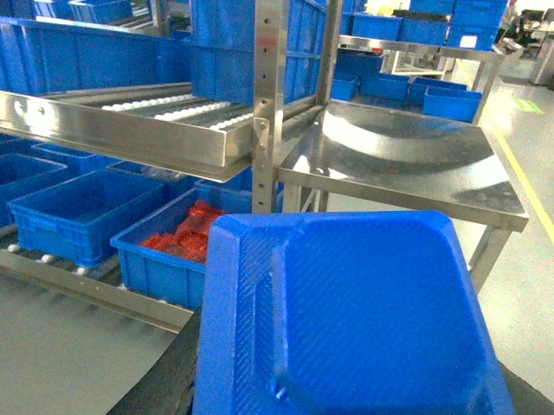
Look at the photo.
Would pixel (223, 92) be more than 80cm from the camera in this shot?
1: Yes
2: No
1: Yes

Would the rack post located at (266, 105) be more than 40cm from the camera in this shot?
1: Yes
2: No
1: Yes

Would the bottom shelf located at (95, 289) be more than 80cm from the camera in this shot?
1: Yes
2: No
1: Yes

Would pixel (34, 222) be more than 200cm from the camera in this shot?
1: No
2: Yes
1: No

Would pixel (141, 315) be more than 300cm from the camera in this shot?
1: No
2: Yes
1: No

Would pixel (254, 309) be more than 10cm from the camera in this shot?
1: Yes
2: No
2: No

Taking 200cm as the threshold, is pixel (80, 256) beyond it from the camera?
1: Yes
2: No
2: No

Based on this photo, what's the distance between the bottom shelf located at (95, 289) and the rack post located at (266, 105)?
1: 78.6cm
2: 170.3cm
3: 36.3cm
4: 16.7cm
1: 78.6cm

